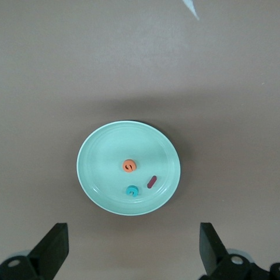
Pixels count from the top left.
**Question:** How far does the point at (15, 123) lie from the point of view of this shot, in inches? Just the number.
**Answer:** 17.3

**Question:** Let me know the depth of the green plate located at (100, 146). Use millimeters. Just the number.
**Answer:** 440

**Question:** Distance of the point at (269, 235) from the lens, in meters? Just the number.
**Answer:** 0.486

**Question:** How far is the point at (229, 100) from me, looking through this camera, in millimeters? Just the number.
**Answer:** 405

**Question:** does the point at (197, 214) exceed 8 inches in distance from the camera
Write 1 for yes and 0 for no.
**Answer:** 1

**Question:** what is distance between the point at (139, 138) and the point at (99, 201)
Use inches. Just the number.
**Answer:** 6.0

